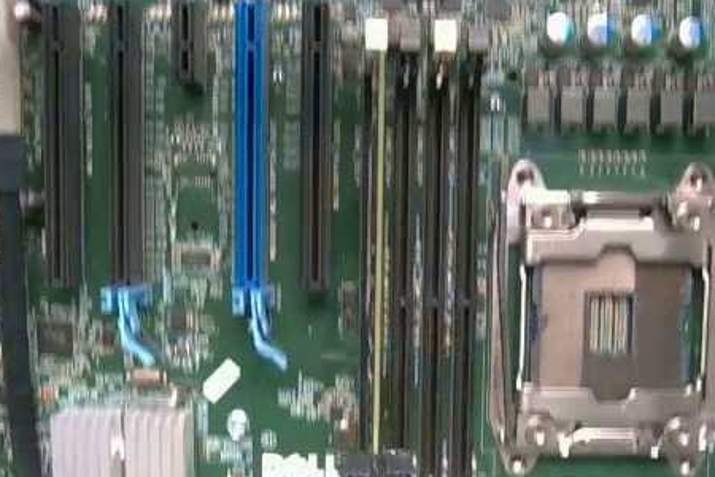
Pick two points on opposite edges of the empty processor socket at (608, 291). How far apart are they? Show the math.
Physical span ≈ 8.4 cm
Edge pixels: (607, 454), (609, 194)
Span in the image = √((609 - 607)² + (454 - 194)²) = 260 px
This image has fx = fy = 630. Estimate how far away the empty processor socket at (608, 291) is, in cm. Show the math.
Depth = focal length · physical span / span in the image = 630 · 8.4 / 260 = 20.4 cm
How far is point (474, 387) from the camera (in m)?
0.204
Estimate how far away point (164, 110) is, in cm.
20.4
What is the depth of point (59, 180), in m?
0.199
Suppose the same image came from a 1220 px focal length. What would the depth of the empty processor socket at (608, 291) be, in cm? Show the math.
Depth = focal length · physical span / span in the image = 1220 · 8.4 / 260 = 39.4 cm
